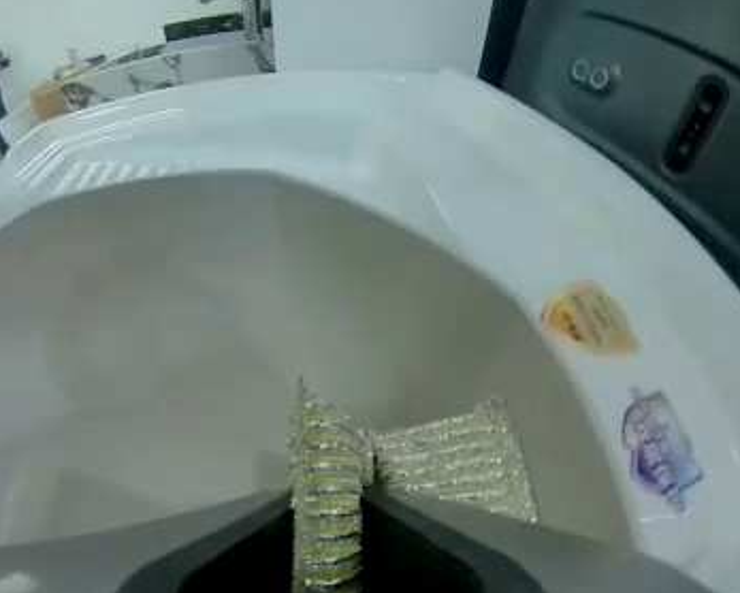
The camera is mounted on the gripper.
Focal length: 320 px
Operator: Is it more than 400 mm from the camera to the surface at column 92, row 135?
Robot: Nope
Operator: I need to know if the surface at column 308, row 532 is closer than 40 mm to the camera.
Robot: Nope
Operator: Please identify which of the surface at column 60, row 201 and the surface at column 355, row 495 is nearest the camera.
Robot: surface at column 355, row 495
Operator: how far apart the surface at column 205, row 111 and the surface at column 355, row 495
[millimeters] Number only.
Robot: 317
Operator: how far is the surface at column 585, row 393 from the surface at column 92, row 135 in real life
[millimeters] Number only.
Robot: 408
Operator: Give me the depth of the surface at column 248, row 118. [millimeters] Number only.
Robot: 255
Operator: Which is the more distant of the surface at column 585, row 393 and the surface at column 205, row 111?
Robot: surface at column 205, row 111
